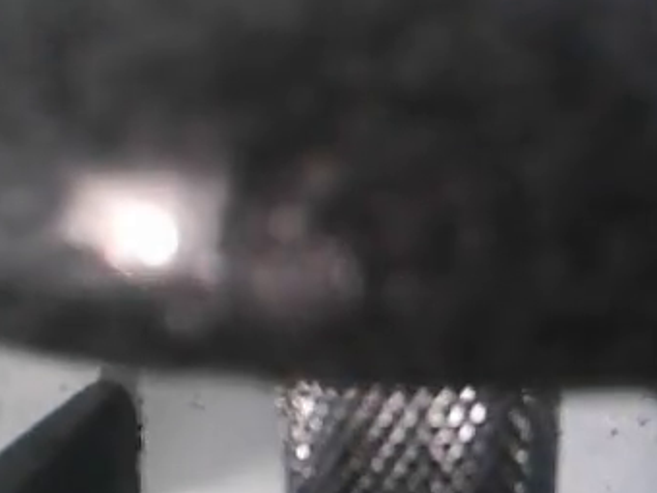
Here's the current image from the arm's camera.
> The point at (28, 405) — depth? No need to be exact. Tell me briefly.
Depth: 127mm.
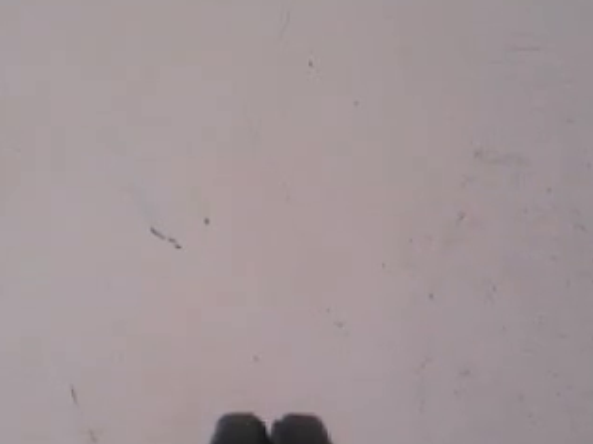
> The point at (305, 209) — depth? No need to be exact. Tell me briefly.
Depth: 327mm.
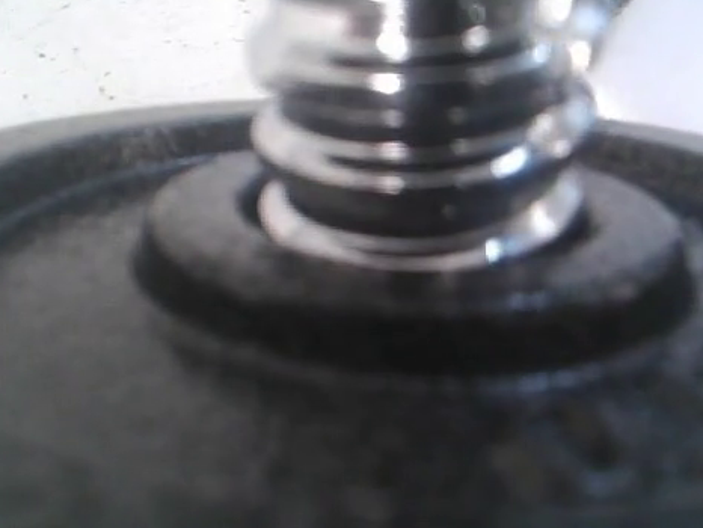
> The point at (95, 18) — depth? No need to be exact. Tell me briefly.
Depth: 229mm.
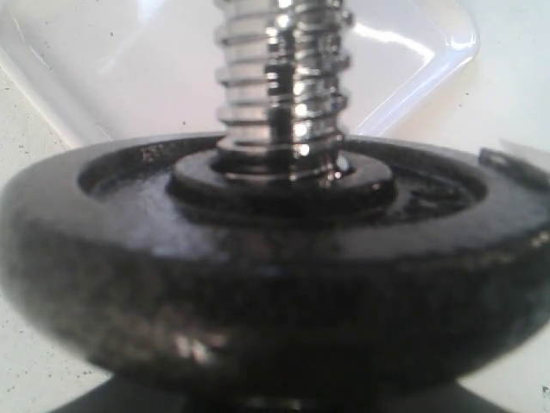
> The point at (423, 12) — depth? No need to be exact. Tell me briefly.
Depth: 295mm.
